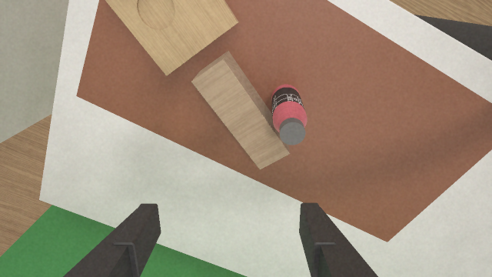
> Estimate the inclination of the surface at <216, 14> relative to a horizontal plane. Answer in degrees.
around 0°
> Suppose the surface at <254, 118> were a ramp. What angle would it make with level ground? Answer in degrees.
around 0°
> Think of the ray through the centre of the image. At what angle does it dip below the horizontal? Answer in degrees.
around 62°
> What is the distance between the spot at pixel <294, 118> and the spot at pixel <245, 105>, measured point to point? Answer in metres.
around 0.082 meters
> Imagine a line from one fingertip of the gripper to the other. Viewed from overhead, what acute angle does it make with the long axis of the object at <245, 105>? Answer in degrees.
around 56°
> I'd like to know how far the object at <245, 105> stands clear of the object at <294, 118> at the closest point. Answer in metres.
around 0.010 meters
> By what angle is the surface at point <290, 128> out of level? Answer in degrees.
around 1°
